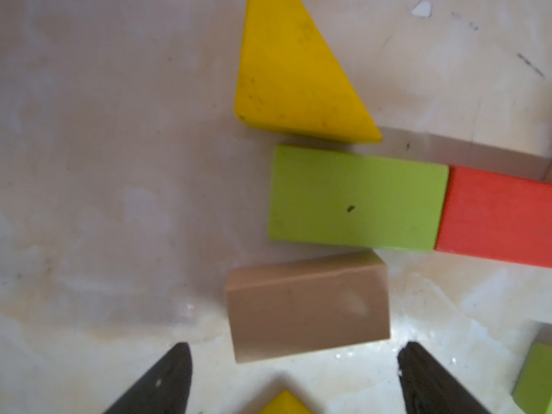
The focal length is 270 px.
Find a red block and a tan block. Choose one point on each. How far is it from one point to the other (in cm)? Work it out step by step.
Red block: at (516, 219), depth ≈ 9.6 cm
Tan block: at (305, 305), depth ≈ 9.7 cm
Offset in the image plane ≈ 8.1 cm
Depth offset = 9.7 − 9.6 = 0.1 cm
Total distance = √(offset in the image plane² + depth offset²) = √(8.1² + 0.1²) = 8.1 cm
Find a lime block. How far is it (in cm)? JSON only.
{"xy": [356, 199], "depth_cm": 9.0}
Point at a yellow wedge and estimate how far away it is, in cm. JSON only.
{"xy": [289, 68], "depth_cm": 6.8}
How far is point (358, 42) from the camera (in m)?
0.096
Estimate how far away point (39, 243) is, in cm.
10.0
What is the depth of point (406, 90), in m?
0.100
